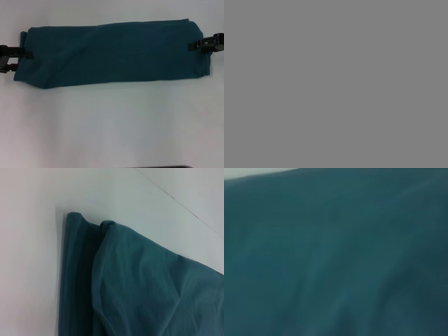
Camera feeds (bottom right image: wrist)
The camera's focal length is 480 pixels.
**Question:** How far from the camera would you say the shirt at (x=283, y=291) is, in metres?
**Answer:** approx. 0.346 m

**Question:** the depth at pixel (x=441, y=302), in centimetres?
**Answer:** approx. 27.7 cm

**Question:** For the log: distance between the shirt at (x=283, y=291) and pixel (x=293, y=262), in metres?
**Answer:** approx. 0.022 m

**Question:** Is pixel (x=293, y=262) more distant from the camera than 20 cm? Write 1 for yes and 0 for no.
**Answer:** 1

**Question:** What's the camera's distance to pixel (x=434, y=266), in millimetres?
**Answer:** approx. 287 mm

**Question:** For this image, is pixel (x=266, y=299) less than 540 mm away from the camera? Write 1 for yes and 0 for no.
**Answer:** 1

